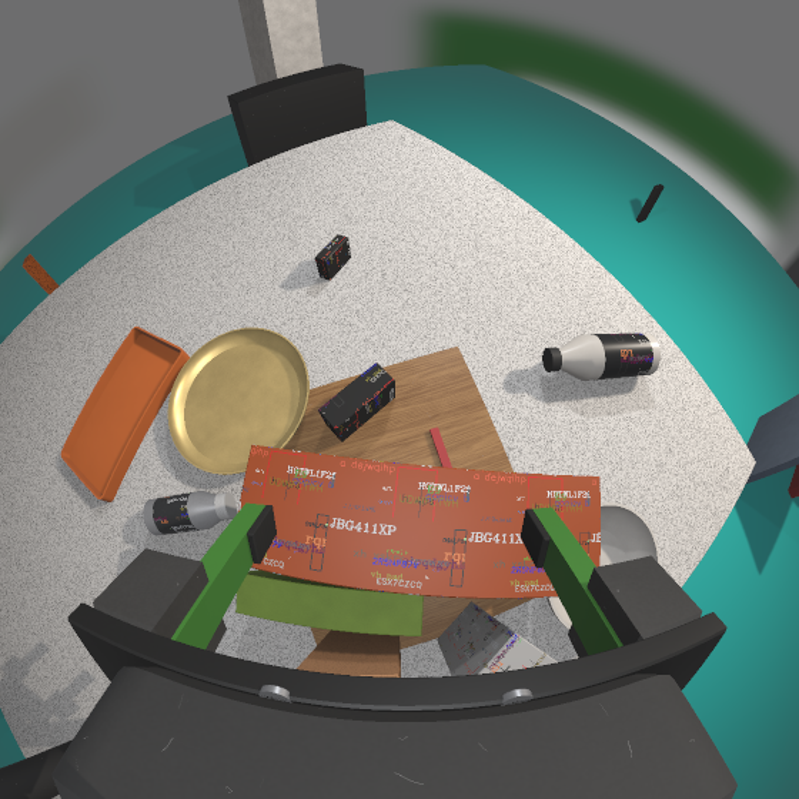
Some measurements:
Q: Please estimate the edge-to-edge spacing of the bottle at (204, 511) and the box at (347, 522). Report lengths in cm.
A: Roughly 7.0 centimeters
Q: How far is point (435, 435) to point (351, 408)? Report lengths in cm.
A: Roughly 10.0 centimeters
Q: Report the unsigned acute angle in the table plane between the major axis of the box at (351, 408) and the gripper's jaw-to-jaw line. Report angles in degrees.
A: Roughly 44 deg
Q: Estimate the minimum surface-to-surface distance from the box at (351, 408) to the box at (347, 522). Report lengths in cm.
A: Roughly 5.2 centimeters
